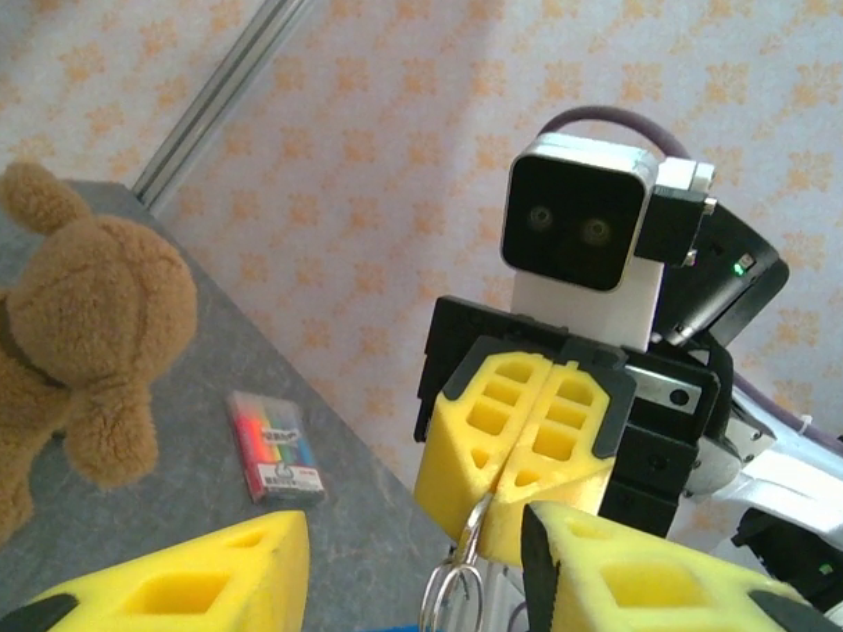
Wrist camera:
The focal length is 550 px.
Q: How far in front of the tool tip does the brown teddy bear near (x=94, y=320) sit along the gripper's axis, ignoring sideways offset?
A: approx. 22.2 centimeters
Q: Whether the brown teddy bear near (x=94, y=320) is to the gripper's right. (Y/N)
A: N
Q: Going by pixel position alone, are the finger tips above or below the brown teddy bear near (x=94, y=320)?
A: below
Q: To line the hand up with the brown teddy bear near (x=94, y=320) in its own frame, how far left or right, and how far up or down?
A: left: 19.6 centimeters, then down: 6.5 centimeters
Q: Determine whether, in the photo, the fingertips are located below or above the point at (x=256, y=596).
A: above
